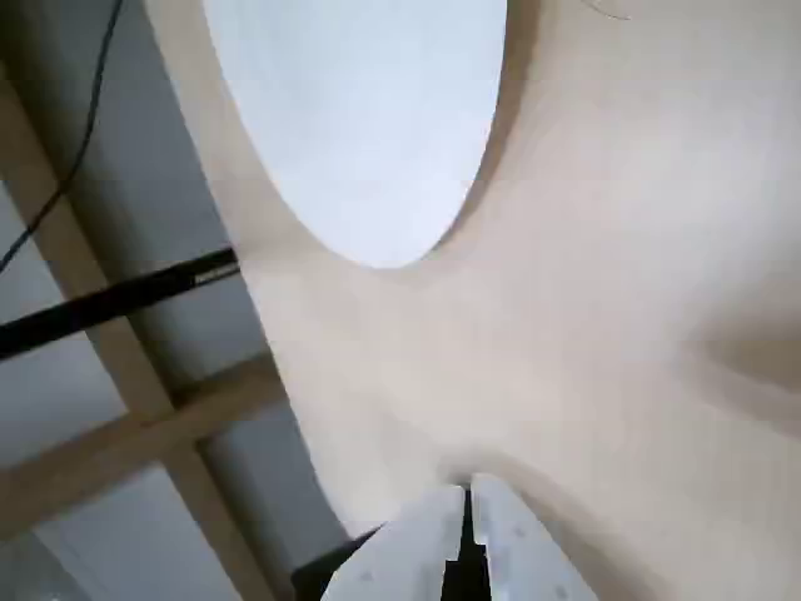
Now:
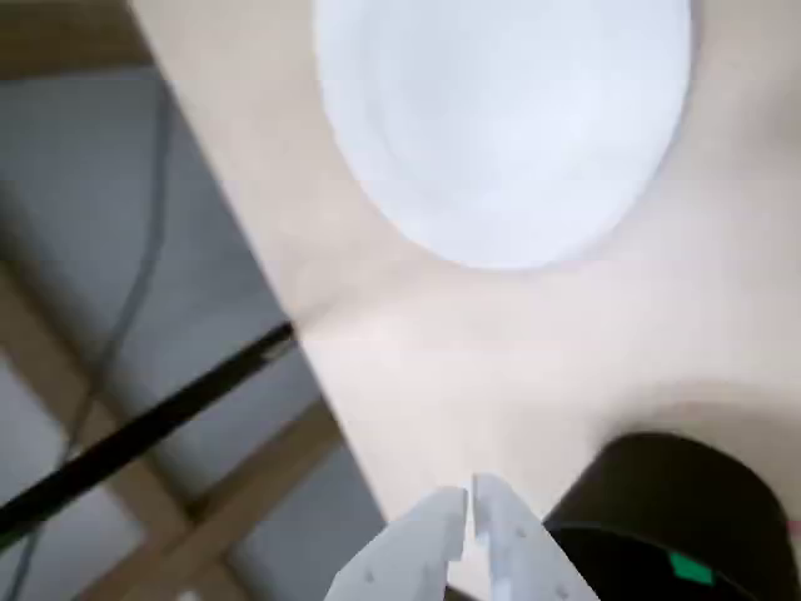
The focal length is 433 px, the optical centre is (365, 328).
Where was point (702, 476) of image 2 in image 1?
out of view
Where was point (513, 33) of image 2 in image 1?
out of view
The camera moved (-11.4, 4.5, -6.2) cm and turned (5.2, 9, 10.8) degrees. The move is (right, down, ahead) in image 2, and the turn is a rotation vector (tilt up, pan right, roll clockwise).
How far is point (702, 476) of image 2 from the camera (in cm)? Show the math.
Match in image 1: out of view, so can't triangulate
Depth by eye ≈ 19.9 cm
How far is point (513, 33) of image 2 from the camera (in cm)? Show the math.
Match in image 1: out of view, so can't triangulate
Depth by eye ≈ 17.9 cm
